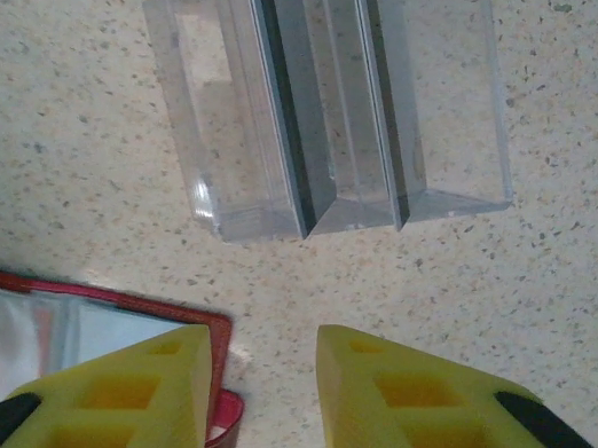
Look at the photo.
From the camera's perspective on the wrist, up or down to point at the box at (324, 44)? up
How far must the end effector move forward until its tips are level with the box at (324, 44) in cm? 13.5 centimetres
Figure out whether the box at (324, 44) lies left or right of the hand. right
